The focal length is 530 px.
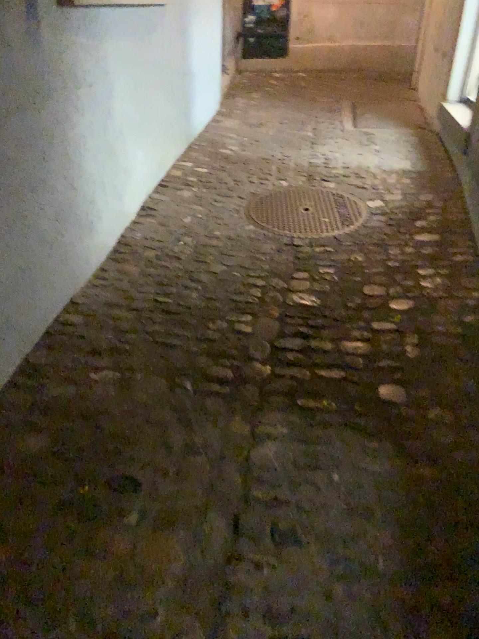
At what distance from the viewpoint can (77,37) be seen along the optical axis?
2.14 metres

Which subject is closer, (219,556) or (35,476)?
(219,556)

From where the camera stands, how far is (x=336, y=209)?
3.11 metres

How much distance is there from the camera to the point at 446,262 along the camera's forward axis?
252 cm

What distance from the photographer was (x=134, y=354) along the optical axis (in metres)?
1.93

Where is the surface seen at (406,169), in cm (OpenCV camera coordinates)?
(115, -98, 362)

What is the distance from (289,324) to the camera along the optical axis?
6.97 feet

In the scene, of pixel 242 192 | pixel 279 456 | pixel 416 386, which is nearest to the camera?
pixel 279 456

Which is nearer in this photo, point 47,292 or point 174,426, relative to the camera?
point 174,426

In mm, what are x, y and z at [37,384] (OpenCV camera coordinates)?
(-681, 243, 1786)

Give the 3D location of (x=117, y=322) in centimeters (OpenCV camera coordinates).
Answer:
(-48, 4, 208)

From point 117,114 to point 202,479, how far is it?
74.3 inches

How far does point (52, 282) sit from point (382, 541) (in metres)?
1.47

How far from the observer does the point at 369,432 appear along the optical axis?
163cm

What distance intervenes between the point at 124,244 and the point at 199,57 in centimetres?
215

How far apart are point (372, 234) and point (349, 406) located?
53.2 inches

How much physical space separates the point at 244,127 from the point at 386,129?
1.20 meters

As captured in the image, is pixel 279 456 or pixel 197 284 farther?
pixel 197 284

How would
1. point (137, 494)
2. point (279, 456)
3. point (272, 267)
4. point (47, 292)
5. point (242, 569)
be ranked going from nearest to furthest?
1. point (242, 569)
2. point (137, 494)
3. point (279, 456)
4. point (47, 292)
5. point (272, 267)

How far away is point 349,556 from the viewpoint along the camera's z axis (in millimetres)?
1285

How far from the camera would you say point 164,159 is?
11.4 ft

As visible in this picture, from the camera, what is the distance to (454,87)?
3957mm

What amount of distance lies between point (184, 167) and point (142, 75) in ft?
2.47
